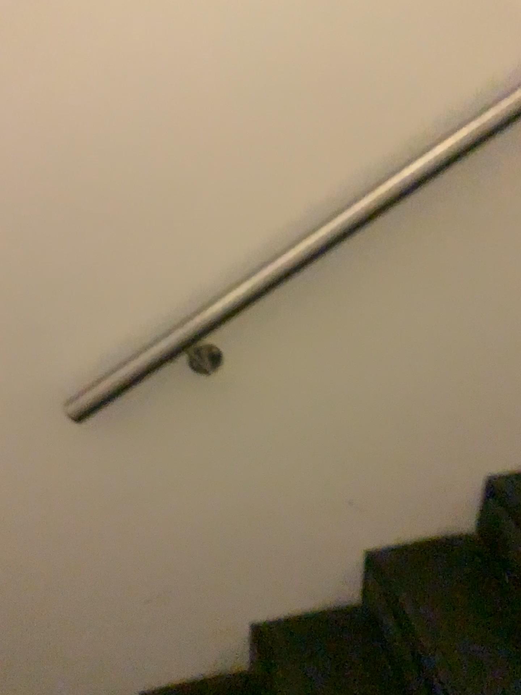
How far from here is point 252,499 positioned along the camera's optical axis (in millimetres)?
1194

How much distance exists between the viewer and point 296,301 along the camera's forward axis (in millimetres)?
1014

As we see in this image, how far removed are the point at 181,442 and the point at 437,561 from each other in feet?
2.11

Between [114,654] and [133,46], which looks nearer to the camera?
[133,46]

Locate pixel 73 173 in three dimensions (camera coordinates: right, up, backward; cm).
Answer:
(-27, 24, -84)

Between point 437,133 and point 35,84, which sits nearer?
point 35,84

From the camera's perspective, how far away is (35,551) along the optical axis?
1124 millimetres

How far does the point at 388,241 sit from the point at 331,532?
67 cm

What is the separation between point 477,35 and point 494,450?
33.3 inches

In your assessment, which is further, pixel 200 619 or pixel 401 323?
pixel 200 619

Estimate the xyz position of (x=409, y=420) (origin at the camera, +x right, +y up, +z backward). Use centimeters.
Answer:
(31, -16, -120)

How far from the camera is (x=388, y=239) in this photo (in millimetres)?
995

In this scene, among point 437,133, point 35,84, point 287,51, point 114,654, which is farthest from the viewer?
point 114,654

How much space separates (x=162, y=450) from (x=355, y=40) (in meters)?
0.75

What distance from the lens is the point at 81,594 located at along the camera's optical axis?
1.20m

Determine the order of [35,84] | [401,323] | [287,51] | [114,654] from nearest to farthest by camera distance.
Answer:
[35,84], [287,51], [401,323], [114,654]

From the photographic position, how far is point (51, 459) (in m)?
1.04

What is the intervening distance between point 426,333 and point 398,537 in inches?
21.1

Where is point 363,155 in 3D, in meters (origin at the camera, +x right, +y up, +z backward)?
(0.16, 0.29, -0.93)

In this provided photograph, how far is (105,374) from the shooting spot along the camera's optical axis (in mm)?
940

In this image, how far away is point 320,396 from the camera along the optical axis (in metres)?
1.11

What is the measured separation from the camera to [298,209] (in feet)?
3.08

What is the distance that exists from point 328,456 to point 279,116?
0.66m
